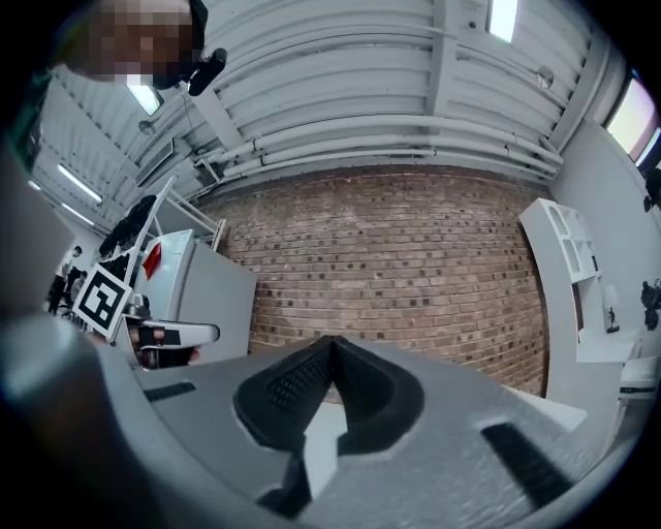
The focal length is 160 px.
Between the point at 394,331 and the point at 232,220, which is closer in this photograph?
the point at 394,331

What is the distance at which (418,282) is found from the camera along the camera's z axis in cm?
85.5

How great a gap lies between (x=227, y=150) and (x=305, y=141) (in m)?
0.810

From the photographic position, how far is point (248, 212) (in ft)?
4.428

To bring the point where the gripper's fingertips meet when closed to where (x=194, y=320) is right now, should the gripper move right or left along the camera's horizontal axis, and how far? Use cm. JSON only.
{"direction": "left", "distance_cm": 57.1}

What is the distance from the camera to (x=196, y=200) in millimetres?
1615

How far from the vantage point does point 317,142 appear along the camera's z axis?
44.75 inches

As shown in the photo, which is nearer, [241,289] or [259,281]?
[241,289]

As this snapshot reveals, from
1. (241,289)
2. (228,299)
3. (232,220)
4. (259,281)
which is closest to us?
(228,299)

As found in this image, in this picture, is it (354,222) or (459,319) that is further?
(354,222)

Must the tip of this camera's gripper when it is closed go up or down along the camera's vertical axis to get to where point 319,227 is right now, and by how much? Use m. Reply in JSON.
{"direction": "up", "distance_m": 0.280}

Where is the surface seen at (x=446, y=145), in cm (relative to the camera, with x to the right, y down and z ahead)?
(96.0, -95.4, 95.2)

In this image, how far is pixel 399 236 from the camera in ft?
3.246

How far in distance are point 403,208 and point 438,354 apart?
3.241 feet

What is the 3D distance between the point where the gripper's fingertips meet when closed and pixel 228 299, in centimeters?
83.0

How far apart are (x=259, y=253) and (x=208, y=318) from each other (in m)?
0.647

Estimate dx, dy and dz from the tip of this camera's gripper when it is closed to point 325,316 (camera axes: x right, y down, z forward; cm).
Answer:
(-3.1, 28.9, 77.6)

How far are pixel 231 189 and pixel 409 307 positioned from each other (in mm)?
2125

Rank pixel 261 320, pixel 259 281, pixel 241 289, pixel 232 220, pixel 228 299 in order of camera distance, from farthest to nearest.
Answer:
pixel 232 220 → pixel 259 281 → pixel 261 320 → pixel 241 289 → pixel 228 299

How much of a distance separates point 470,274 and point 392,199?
758 millimetres

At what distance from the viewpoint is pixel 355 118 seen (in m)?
0.918

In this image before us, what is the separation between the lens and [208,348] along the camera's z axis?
539mm

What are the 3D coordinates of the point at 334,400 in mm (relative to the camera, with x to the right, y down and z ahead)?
(10, 786, 685)

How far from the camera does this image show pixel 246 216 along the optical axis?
1.334m

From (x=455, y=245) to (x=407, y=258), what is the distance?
0.376 m

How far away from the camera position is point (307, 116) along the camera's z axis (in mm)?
1167

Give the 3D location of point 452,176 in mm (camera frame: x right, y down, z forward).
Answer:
(1099, -753, 1108)
